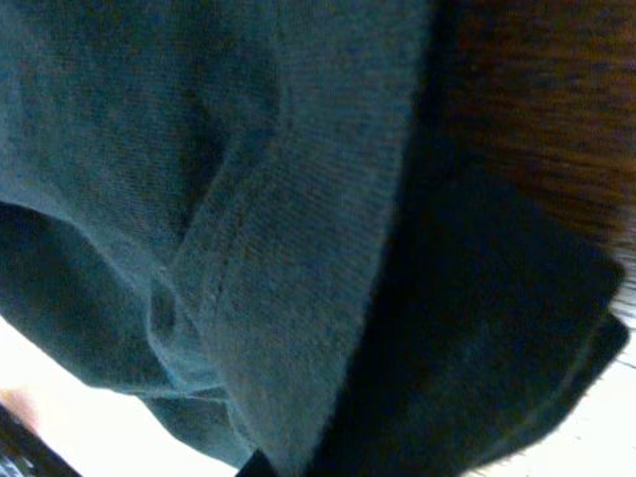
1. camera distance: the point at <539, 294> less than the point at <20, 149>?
yes
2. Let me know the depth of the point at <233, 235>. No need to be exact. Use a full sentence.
In this image, the depth of the point at <233, 235> is roughly 0.07 metres.
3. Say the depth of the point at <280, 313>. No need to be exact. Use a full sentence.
Relative to the camera, the point at <280, 313> sits at a depth of 0.07 metres.
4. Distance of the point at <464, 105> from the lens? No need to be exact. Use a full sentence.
Looking through the camera, the point at <464, 105> is about 0.06 metres away.
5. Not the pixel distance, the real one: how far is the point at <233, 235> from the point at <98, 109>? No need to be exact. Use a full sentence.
distance from the point at <233, 235> to the point at <98, 109> is roughly 0.04 metres
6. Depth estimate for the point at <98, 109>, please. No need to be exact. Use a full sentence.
From the lens, the point at <98, 109> is about 0.09 metres away.
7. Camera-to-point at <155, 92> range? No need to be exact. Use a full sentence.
The camera sees the point at <155, 92> at a depth of 0.08 metres.
